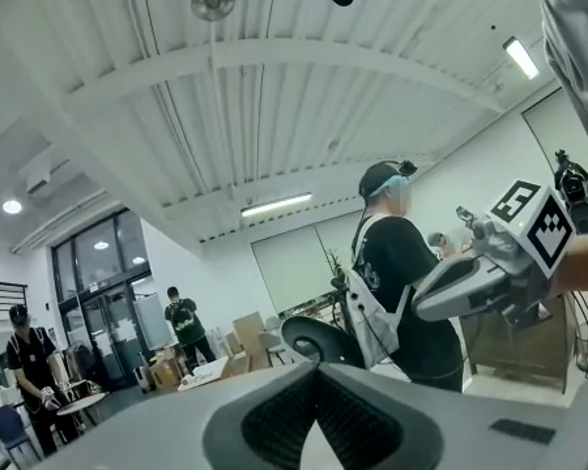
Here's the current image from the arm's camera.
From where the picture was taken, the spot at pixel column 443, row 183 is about 159.7in away.
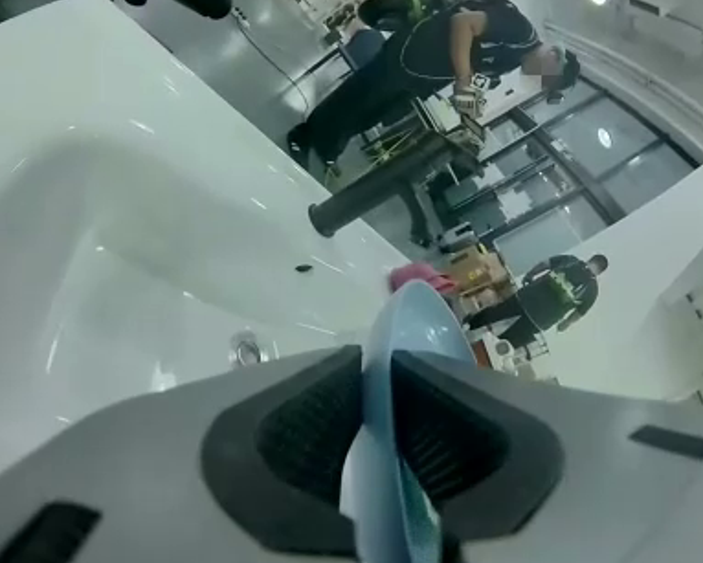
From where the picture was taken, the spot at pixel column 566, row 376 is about 115.1in away.
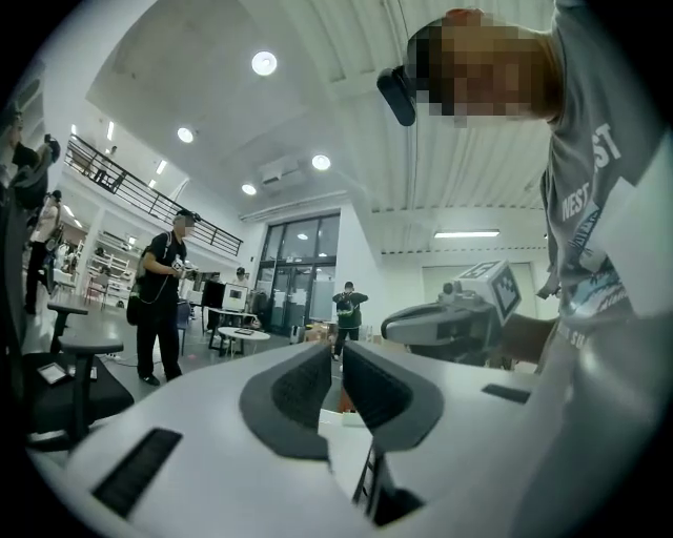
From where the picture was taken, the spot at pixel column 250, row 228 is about 266.6in away.
